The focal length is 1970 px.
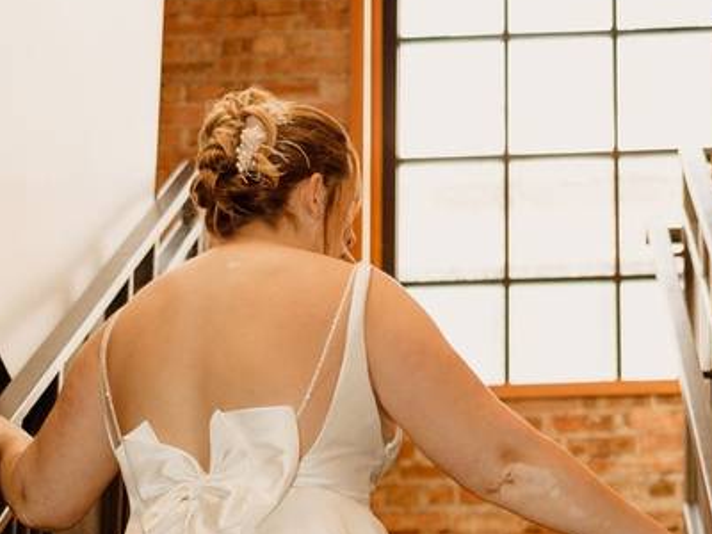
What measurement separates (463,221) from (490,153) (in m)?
0.33

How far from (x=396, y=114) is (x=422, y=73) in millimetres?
233

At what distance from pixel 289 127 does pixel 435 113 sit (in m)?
6.06

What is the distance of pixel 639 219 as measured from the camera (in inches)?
337

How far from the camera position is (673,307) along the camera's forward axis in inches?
209

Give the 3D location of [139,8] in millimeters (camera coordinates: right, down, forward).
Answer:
(-631, -755, 5745)

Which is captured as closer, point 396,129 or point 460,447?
point 460,447

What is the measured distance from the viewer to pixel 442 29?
9.00 m

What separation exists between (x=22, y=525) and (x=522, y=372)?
5071 millimetres

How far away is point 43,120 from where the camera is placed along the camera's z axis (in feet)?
15.2

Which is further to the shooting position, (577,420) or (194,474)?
(577,420)

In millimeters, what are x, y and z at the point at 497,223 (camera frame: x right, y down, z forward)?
(622, -192, 8698)

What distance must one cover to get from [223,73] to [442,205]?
1129mm

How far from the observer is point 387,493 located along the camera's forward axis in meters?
8.21

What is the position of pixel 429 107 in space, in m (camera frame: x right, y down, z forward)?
(0.33, -0.72, 8.90)

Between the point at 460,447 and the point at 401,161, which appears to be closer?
the point at 460,447

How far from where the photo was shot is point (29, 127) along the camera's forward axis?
4492 mm

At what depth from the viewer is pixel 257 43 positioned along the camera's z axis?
868 centimetres

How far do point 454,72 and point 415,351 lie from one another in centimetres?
631

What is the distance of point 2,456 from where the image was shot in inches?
128

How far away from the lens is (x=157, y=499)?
8.82 feet
